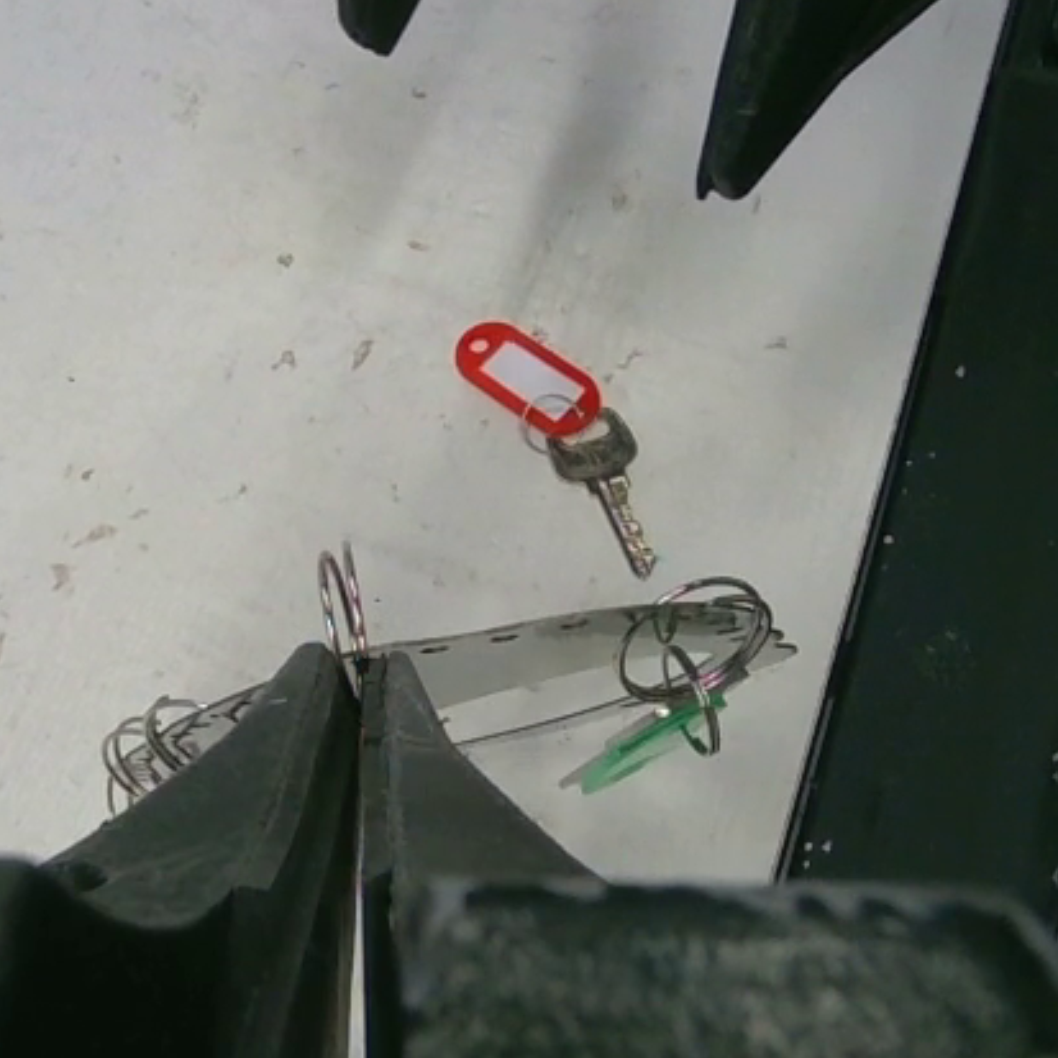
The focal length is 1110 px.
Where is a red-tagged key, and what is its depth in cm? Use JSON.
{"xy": [511, 365], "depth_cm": 33.5}
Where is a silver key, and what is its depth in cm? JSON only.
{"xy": [595, 459], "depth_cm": 32.1}
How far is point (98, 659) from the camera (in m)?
0.320
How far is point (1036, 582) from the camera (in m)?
0.296
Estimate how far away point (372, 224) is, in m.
0.362
